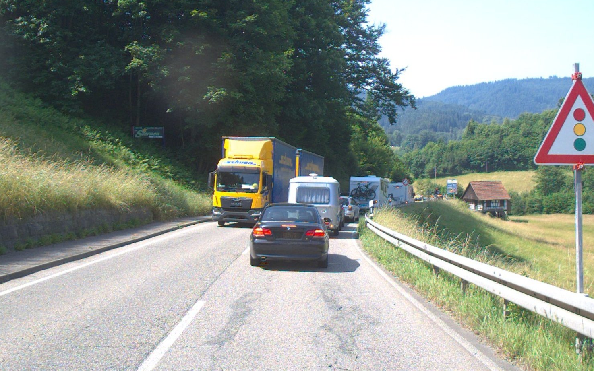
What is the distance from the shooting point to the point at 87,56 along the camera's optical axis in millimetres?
44242

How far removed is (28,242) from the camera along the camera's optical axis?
53.2 ft

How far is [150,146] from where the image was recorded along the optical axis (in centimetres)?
4369

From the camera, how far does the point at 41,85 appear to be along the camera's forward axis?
45.9 metres

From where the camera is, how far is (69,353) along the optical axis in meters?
6.29

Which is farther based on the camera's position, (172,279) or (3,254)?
(3,254)

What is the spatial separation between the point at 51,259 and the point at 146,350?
8.58 metres

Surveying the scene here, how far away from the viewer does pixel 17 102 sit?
3689cm

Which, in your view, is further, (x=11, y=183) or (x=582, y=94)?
(x=11, y=183)

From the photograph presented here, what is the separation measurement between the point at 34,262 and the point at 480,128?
10567 mm

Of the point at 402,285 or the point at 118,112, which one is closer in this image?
the point at 402,285

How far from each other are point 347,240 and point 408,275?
10515 mm

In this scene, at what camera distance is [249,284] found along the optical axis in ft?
37.1

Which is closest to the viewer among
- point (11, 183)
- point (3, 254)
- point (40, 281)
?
point (40, 281)

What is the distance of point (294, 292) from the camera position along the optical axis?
34.8ft

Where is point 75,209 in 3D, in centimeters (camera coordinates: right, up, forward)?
(-673, -70, 1976)

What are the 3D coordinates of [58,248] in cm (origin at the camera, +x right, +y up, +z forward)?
(-602, -152, 1647)

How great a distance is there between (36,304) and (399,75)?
237 feet

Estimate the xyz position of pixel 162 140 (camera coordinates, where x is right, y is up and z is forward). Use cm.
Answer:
(-1017, 326, 4944)

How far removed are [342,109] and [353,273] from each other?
2300 inches

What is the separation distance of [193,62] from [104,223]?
23.8 m

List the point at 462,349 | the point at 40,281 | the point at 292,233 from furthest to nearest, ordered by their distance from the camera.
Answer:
the point at 292,233 → the point at 40,281 → the point at 462,349

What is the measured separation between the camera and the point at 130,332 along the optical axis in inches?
286
